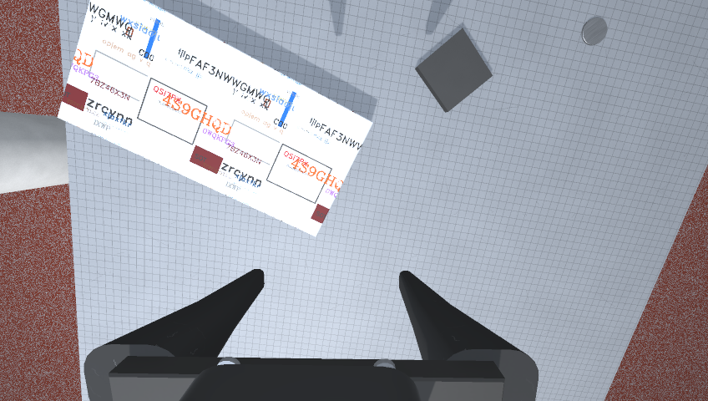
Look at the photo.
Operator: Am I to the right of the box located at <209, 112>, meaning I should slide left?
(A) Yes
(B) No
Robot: (A) Yes
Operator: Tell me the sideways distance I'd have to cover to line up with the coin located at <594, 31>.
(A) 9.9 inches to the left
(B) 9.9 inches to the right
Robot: (B) 9.9 inches to the right
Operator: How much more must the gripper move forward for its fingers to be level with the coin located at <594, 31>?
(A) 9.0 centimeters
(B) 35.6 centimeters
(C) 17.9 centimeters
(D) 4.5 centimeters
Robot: (C) 17.9 centimeters
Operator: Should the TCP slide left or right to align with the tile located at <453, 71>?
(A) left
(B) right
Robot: (B) right
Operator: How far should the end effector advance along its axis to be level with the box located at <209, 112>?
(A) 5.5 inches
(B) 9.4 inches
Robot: (A) 5.5 inches
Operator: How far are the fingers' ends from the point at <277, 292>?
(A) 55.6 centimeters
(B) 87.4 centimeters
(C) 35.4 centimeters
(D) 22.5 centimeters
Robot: (D) 22.5 centimeters
